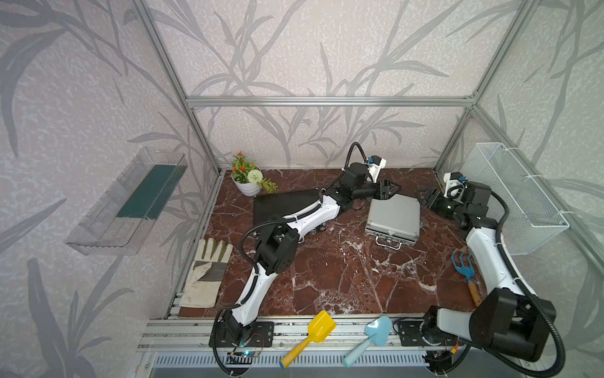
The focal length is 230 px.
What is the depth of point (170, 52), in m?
0.827
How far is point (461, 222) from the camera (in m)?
0.598
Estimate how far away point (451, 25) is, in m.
0.780
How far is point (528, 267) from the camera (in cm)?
73.9
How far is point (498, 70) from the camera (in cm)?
84.9
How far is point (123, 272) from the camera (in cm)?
68.5
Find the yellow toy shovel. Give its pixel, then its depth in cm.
(320, 328), 76.2 cm
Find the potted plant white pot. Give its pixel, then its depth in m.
(248, 177), 0.994 m
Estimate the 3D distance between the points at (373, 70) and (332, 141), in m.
0.363
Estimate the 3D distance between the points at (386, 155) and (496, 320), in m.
0.920
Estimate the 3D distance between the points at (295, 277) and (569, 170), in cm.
89.1
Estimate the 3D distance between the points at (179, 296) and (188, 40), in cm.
90.8
